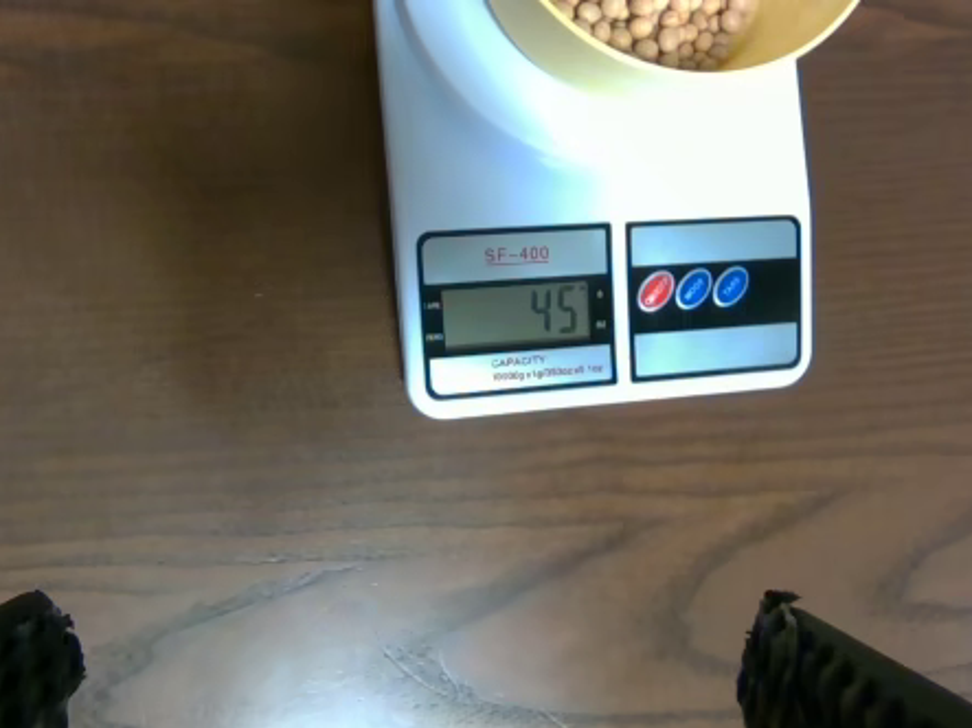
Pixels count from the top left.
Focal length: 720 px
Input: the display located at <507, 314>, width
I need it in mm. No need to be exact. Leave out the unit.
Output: 20
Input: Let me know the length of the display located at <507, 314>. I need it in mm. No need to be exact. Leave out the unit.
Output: 51
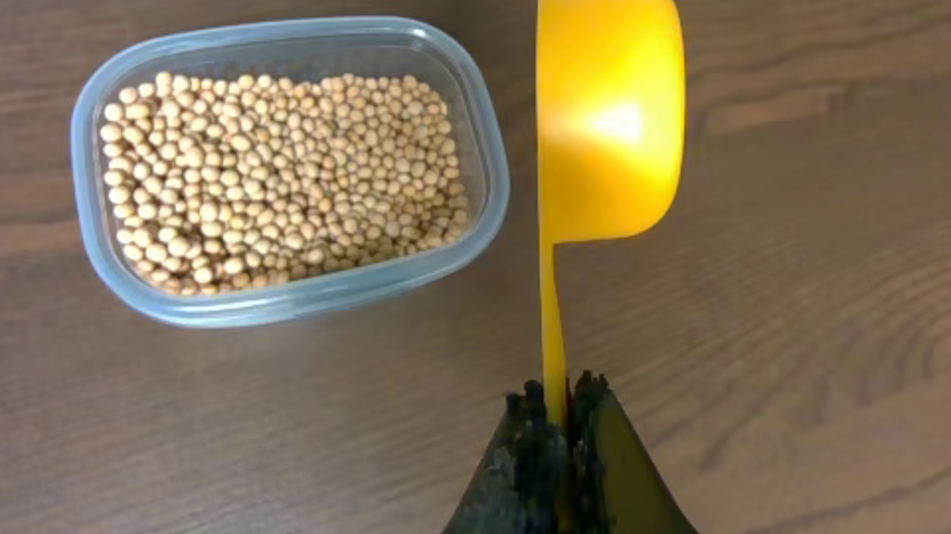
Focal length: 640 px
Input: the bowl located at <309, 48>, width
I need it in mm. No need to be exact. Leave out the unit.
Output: 159
